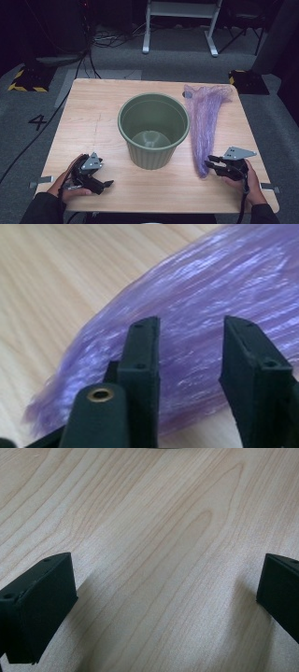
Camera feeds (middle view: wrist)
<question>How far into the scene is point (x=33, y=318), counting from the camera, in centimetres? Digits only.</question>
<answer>15.4</answer>
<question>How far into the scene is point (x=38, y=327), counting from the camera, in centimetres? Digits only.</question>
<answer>15.1</answer>
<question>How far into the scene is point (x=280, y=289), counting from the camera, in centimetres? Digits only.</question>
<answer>15.9</answer>
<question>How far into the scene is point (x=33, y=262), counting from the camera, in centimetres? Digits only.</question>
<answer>17.2</answer>
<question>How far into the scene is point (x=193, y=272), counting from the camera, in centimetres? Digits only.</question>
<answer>16.4</answer>
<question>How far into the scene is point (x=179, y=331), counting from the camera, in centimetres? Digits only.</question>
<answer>14.1</answer>
